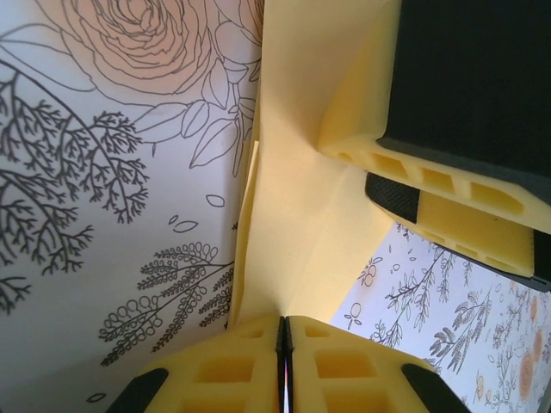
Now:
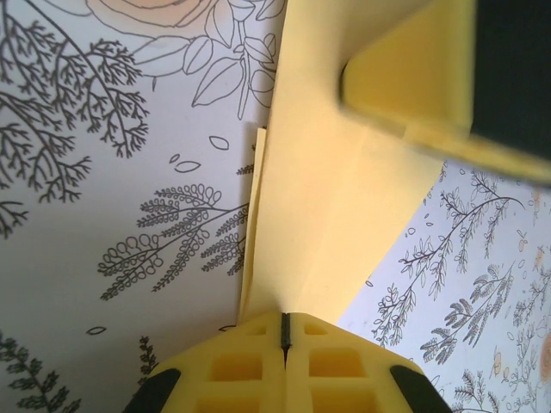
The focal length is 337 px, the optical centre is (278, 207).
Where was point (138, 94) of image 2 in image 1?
[138, 161]
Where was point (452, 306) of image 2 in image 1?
[436, 336]
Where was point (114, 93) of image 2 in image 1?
[115, 162]
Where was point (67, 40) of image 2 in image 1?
[72, 116]
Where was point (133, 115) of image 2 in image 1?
[133, 182]
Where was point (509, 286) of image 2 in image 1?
[488, 311]
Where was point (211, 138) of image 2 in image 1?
[208, 196]
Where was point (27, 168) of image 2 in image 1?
[31, 242]
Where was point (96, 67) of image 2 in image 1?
[99, 139]
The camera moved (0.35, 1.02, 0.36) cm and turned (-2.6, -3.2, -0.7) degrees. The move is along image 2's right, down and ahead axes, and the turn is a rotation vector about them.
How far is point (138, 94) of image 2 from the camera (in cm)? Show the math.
Same point in image 1: (138, 161)
Lens distortion: small
Corrected for the turn = (138, 161) rotated by (2.6, 3.2, 0.7) degrees = (159, 145)
Shift in y = 145 − 94 = 51 px
Pixels from centre = 145 − 207 = -62 px
Depth = (focal length × move down − pixels from centre × move ahead) ÷ shift = (337 × 1.02 − (-62) × 0.36) ÷ 51 = (343.74 − (-22.32)) ÷ 51 = 366.06 ÷ 51 = 7.2 cm
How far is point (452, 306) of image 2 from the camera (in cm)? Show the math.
Same point in image 1: (436, 336)
Lens distortion: small
Corrected for the turn = (436, 336) rotated by (2.6, 3.2, 0.7) degrees = (455, 324)
Shift in y = 324 − 306 = 18 px
Pixels from centre = 324 − 207 = 117 px
Depth = (focal length × move down − pixels from centre × move ahead) ÷ shift = (337 × 1.02 − 117 × 0.36) ÷ 18 = (343.74 − 42.12) ÷ 18 = 301.62 ÷ 18 = 16.8 cm
